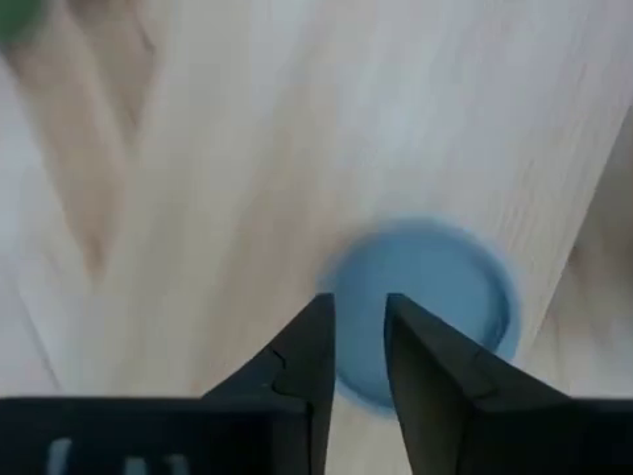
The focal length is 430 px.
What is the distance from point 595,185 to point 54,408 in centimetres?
21.0

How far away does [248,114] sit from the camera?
0.190 metres

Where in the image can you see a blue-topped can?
(425, 301)

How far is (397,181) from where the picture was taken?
7.41 inches

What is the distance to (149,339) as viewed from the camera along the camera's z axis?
199mm

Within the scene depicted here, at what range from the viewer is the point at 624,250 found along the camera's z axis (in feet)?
0.757

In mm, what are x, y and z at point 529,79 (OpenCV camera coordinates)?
(92, -68, 183)

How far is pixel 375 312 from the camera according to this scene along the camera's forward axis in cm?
14.4

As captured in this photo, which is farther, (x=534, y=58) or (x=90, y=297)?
(x=90, y=297)

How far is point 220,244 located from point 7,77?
16.6 cm

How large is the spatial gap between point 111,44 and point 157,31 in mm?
27

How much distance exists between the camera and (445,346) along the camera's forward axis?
74 millimetres

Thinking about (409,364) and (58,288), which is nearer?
(409,364)

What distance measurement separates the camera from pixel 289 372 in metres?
0.066

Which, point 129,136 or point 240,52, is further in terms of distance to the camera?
point 129,136

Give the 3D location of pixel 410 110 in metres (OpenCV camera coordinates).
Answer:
(0.041, -0.056, 0.186)

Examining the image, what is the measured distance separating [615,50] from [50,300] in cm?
31.3

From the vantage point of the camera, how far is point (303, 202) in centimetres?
19.1
